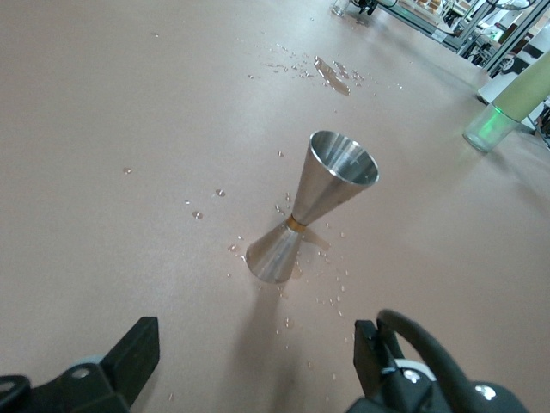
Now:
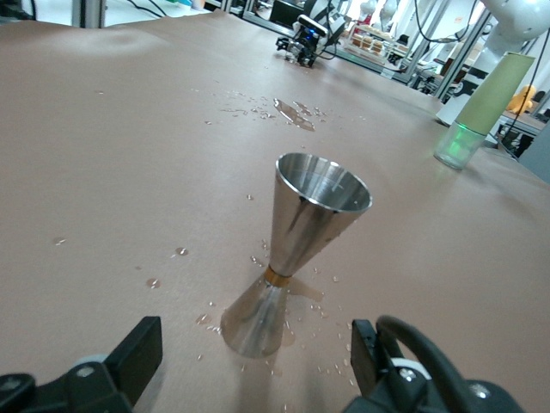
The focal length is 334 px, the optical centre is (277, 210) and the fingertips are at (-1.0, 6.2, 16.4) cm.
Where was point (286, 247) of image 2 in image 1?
[307, 203]
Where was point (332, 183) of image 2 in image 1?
[351, 158]
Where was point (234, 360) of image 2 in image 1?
[253, 281]
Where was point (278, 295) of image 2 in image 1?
[295, 238]
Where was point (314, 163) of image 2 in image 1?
[340, 140]
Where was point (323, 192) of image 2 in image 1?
[343, 164]
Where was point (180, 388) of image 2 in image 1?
[213, 293]
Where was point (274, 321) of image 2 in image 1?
[288, 258]
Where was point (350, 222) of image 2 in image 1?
[358, 191]
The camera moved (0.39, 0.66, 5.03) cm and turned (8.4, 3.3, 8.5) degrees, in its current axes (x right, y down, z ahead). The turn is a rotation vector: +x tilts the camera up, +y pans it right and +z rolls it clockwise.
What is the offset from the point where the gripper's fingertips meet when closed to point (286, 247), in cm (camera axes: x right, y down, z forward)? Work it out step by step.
In image 1: (307, 203)
Lens distortion: small
With the camera's turn undone = (307, 203) rotated by (-8.4, -3.3, -8.5) degrees = (290, 249)
Shift in x = 290 - 286 = 4 px, too small to triangulate
Estimated depth ≈ 16.0 cm
Right of the camera = (x - centre x) × depth / focal length = (286 - 277) × 16.0 / 334 = 0.4 cm
Down from the camera = (y - centre y) × depth / focal length = (247 - 210) × 16.0 / 334 = 1.8 cm
From the fingertips = (right, down, depth) - fingertips = (0.4, 1.8, 16.0) - (-1.0, 6.2, 16.4) = (1.4, -4.4, -0.4) cm
Would closing now pinch that exact spot? no
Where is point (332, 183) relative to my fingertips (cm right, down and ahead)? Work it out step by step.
In image 1: (351, 158)
Lens distortion: small
With the camera's turn undone = (351, 158) rotated by (-8.4, -3.3, -8.5) degrees = (326, 199)
Shift in y = 199 - 183 = 16 px
Pixels from centre = 199 - 210 = -11 px
Depth = (focal length × move down - pixels from centre × move ahead) / shift = (334 × 0.66 - (-11) × 5.03) / 16 = (220.44 - (-55.33)) / 16 = 275.77 / 16 = 17.2 cm
Right of the camera = (x - centre x) × depth / focal length = (332 - 277) × 17.2 / 334 = 2.8 cm
Down from the camera = (y - centre y) × depth / focal length = (183 - 210) × 17.2 / 334 = -1.4 cm
From the fingertips = (right, down, depth) - fingertips = (2.8, -1.4, 17.2) - (-1.0, 6.2, 16.4) = (3.8, -7.6, 0.8) cm
Would closing now pinch that exact spot? no
